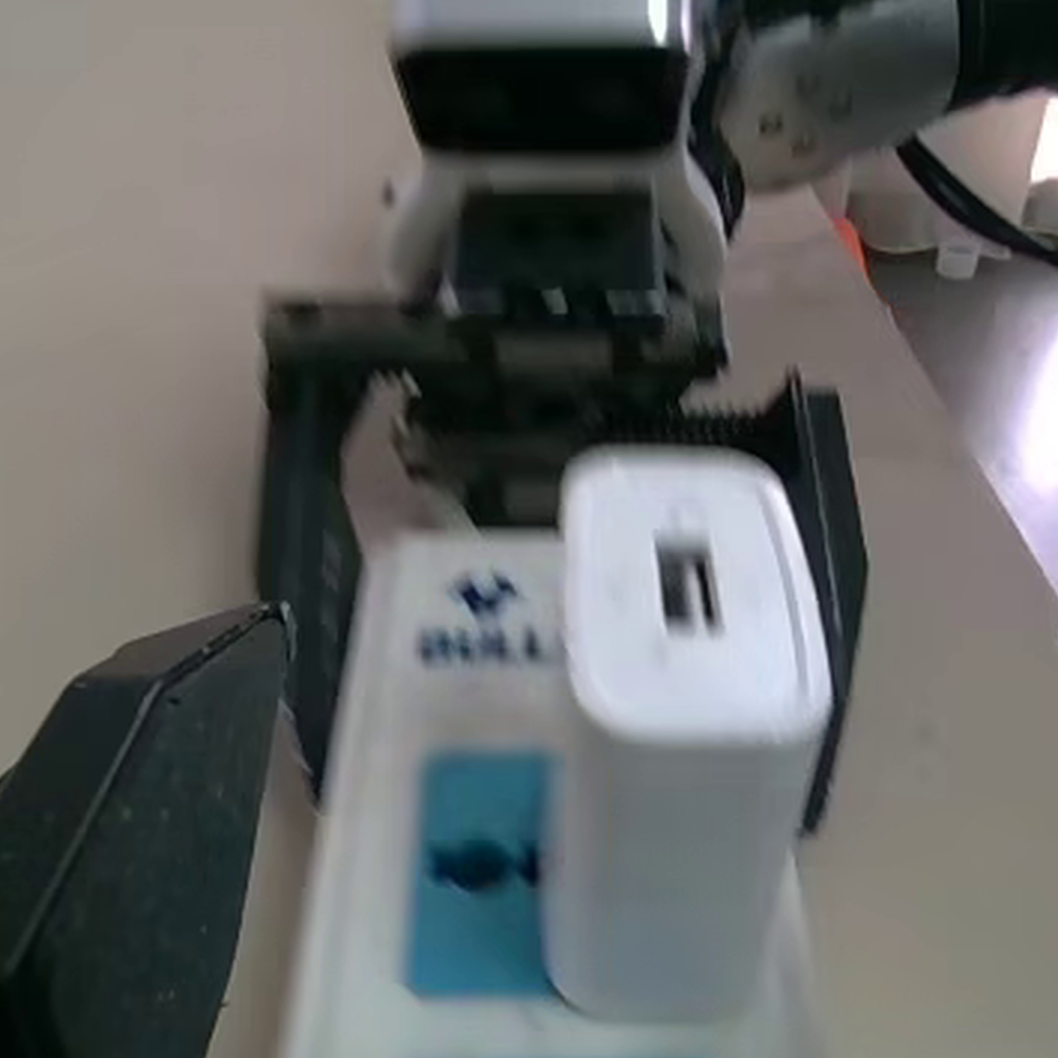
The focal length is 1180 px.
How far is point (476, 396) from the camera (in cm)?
21.1
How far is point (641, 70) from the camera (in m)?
0.170
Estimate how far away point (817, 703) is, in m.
0.116
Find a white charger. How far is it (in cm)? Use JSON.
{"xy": [694, 635], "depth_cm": 12.1}
